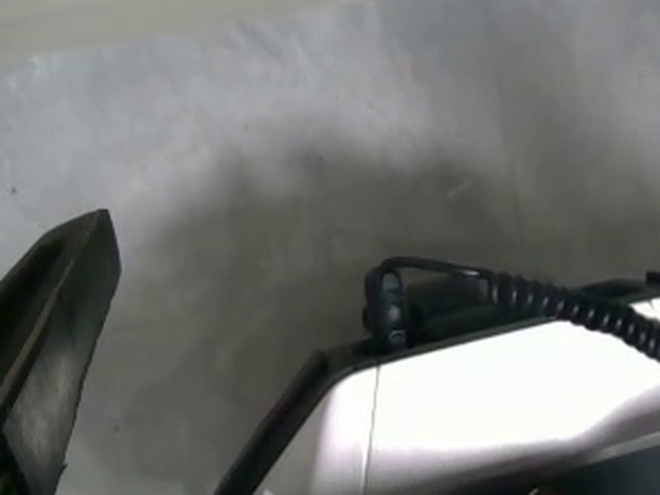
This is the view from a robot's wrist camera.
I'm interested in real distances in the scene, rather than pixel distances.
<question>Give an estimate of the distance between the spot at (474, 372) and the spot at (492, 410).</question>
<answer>~2.7 cm</answer>
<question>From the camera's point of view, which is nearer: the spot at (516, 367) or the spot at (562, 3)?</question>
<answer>Closer: the spot at (516, 367)</answer>
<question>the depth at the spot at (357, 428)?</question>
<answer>The depth is 42.2 cm.</answer>
